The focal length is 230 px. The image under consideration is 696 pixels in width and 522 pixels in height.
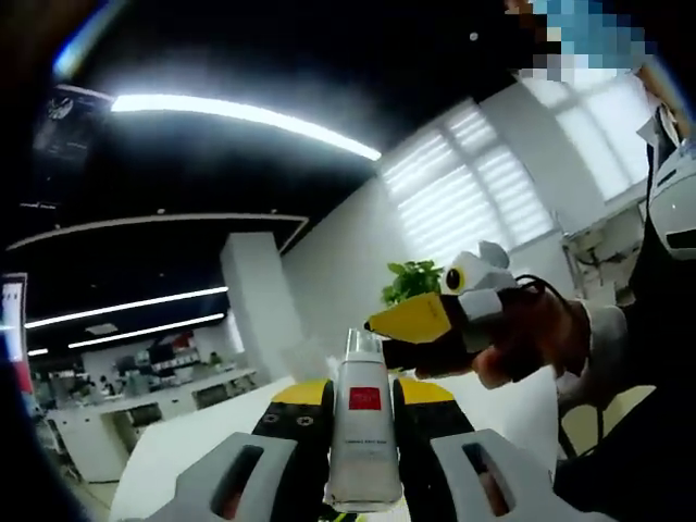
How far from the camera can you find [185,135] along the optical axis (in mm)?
1334

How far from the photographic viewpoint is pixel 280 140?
1.974m

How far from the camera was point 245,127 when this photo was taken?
64.30 inches

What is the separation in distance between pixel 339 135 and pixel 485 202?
5.331ft

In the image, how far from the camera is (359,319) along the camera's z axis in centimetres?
321.5

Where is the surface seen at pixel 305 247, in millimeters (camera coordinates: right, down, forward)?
(-918, -470, 3826)

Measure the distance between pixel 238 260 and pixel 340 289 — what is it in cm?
152.2

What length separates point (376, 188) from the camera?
287.4 cm

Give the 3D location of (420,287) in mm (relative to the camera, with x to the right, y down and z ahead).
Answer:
(283, 58, 1042)

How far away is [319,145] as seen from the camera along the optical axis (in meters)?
2.240

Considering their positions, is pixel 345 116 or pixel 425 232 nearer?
pixel 345 116

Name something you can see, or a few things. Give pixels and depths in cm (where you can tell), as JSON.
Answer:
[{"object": "window blinds", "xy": [468, 185]}, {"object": "white bottle", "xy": [361, 435], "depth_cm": 7.4}, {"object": "green plant", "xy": [413, 281], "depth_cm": 106.2}]

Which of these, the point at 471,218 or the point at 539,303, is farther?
the point at 471,218

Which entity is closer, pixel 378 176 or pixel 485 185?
pixel 485 185

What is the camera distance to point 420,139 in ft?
7.909

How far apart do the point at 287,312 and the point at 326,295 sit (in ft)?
2.642

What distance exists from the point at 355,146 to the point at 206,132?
1.510 metres

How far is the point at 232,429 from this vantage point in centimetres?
44.6
